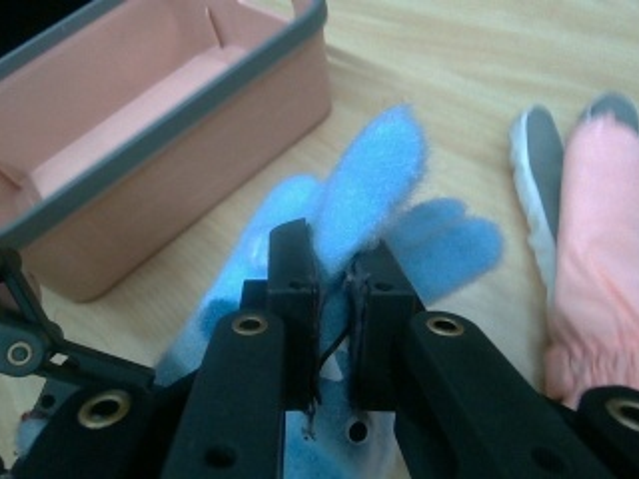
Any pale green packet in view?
no
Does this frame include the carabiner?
no
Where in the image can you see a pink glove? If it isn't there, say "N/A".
(x=606, y=270)
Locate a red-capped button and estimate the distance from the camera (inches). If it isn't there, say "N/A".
N/A
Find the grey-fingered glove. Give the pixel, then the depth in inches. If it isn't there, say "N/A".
(x=534, y=140), 9.8 inches
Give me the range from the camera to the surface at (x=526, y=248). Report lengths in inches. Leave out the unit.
9.7
